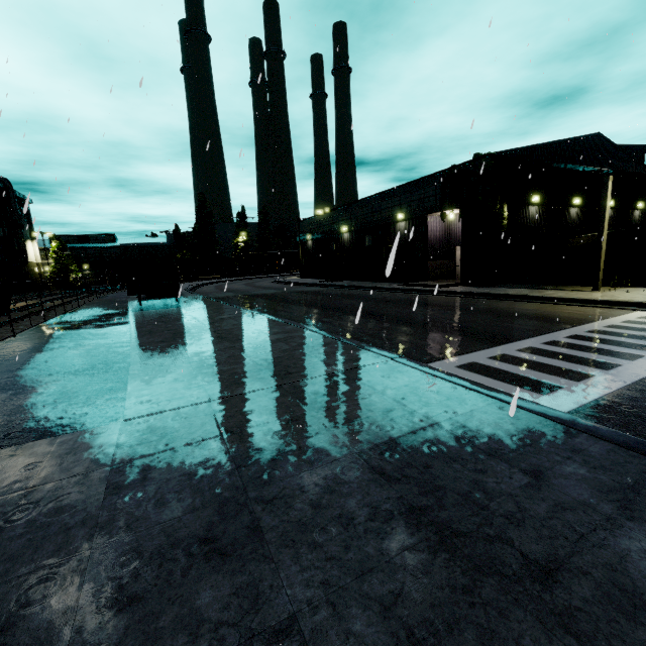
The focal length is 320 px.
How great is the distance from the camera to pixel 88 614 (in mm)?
2094

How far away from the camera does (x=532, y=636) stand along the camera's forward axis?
184 cm

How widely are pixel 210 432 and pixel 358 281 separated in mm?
30144

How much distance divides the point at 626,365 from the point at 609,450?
14.5 feet

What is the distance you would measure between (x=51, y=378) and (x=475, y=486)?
969 cm

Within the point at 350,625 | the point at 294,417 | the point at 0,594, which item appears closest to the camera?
the point at 350,625

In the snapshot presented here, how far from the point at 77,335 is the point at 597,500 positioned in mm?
16264

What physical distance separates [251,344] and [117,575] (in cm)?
676

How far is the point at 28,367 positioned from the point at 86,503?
26.2ft

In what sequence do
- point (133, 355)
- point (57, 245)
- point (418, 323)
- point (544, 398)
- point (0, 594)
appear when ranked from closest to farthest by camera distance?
point (0, 594), point (544, 398), point (133, 355), point (418, 323), point (57, 245)

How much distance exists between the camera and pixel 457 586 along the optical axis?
2.13 meters

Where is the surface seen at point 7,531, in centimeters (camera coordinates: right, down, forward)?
(-275, 182, 282)

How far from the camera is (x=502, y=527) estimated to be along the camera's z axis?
2574mm

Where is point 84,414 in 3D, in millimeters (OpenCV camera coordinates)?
(-4527, 1732, 6125)

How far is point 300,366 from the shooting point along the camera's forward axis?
6.81 metres

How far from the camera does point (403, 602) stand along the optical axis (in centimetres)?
206

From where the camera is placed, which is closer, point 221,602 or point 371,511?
point 221,602

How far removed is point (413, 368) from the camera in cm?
633

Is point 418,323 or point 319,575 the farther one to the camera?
point 418,323

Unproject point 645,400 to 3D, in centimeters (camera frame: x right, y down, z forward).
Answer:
(508, 122, 509)

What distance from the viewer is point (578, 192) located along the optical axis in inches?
941

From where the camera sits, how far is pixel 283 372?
650 cm

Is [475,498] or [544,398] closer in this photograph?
[475,498]
